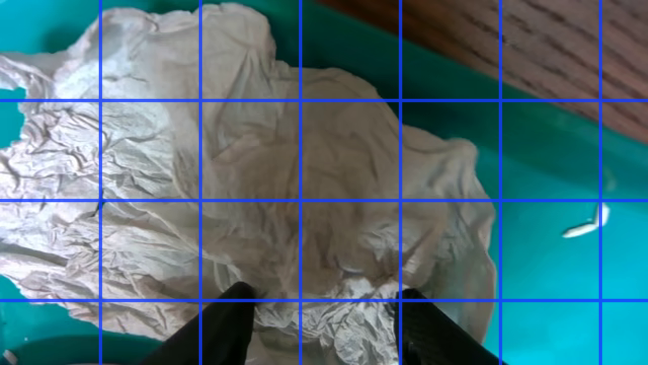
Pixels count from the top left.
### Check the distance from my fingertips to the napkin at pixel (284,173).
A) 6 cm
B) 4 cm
B

